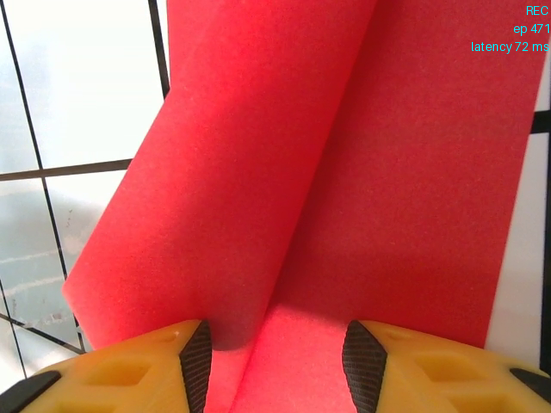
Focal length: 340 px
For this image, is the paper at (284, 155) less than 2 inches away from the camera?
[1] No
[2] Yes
[1] No
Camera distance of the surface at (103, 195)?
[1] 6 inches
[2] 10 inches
[1] 6 inches
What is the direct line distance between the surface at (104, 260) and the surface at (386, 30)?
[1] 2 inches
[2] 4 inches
[2] 4 inches
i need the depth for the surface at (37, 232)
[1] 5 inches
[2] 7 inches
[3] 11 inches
[2] 7 inches
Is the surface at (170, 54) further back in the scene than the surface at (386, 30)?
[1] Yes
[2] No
[1] Yes
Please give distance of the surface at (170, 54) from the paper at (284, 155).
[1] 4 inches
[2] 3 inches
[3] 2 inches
[3] 2 inches
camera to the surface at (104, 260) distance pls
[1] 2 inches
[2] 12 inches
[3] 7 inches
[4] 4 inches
[4] 4 inches
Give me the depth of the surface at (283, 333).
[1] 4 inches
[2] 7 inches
[1] 4 inches
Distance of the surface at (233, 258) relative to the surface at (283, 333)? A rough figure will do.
1 inch
